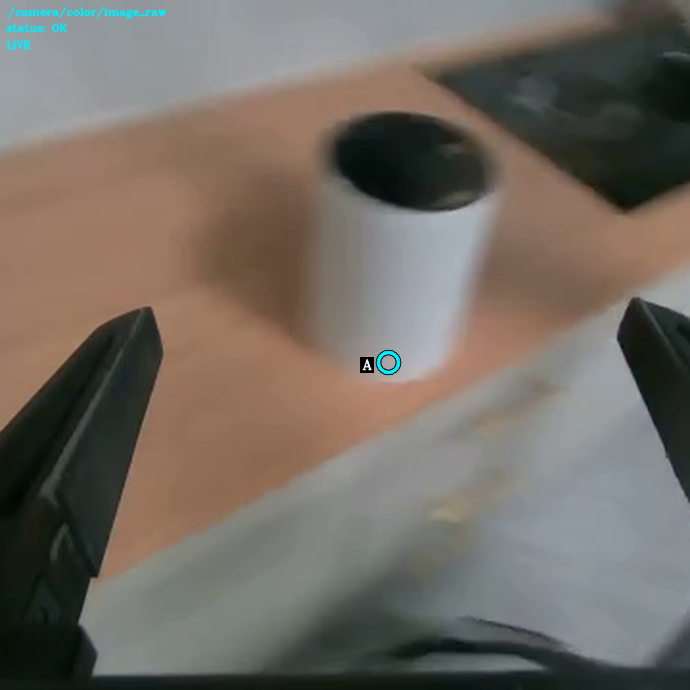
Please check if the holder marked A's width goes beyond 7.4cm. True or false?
True.
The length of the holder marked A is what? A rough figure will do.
23cm.
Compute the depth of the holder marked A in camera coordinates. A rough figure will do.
56cm.
